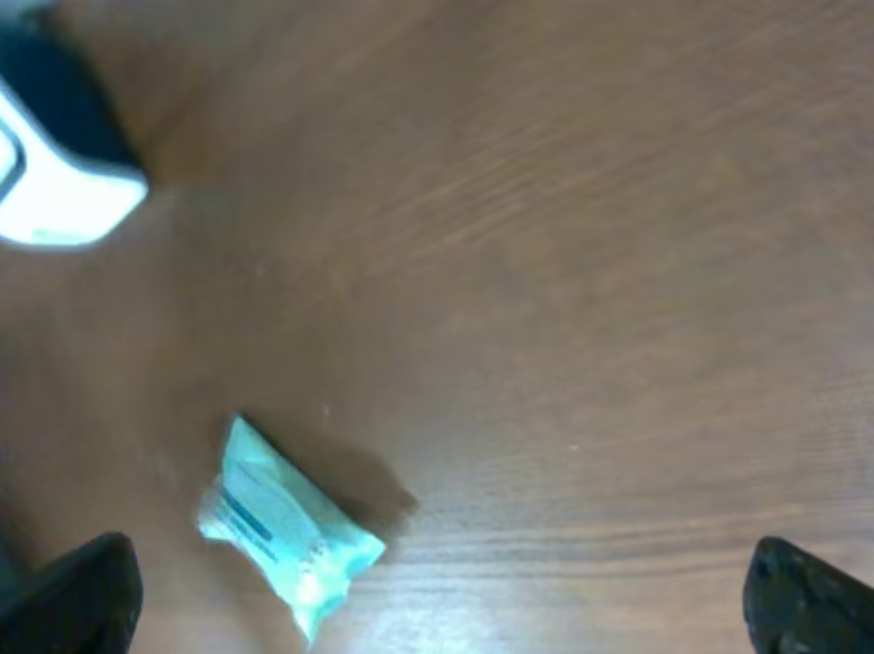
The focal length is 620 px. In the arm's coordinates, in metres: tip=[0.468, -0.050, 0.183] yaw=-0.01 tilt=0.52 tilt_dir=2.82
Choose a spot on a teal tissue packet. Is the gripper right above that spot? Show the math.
Teal tissue packet: at (268, 513)
Going straight down, the gripper lands at: (663, 317)
Gap right in the image ≈ -0.204 m
Gap up in the image ≈ -0.138 m
Image right, in the arm's axes = (cos(yaw), sin(yaw)) = (cos(-0.01), sin(-0.01)) = (1.000, -0.010)
Image up, in the arm's axes = (-sin(yaw), cos(yaw)) = (0.010, 1.000)
Move = gap right × image right + gap up × image up = -0.204 × (1.000, -0.010) + (-0.138) × (0.010, 1.000) = (-0.205, -0.136) m
Goal = tip + move = (0.468, -0.050) + (-0.205, -0.136) = (0.263, -0.186) m
Length of the move = √((-0.205)² + (-0.136)²) = 0.246 m
Lined up (within 0.02 m)? 0.246 ≥ 0.02, so no
